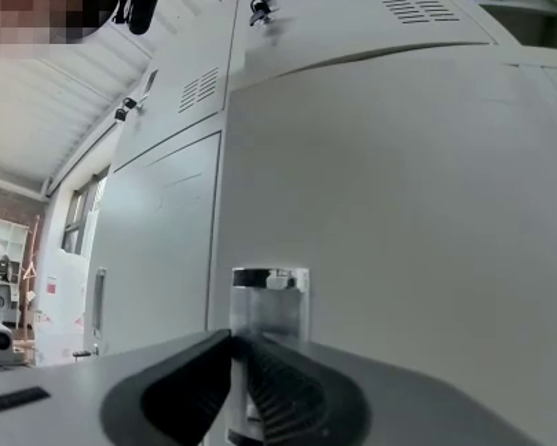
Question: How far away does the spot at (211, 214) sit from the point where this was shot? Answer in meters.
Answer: 0.180m

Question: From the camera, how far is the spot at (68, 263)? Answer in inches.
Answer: 35.5in

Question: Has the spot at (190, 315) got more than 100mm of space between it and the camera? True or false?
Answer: true

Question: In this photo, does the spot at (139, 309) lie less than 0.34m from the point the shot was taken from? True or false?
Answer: true

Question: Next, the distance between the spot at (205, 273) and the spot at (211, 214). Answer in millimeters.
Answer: 53mm

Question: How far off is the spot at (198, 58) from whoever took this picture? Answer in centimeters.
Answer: 29.4cm

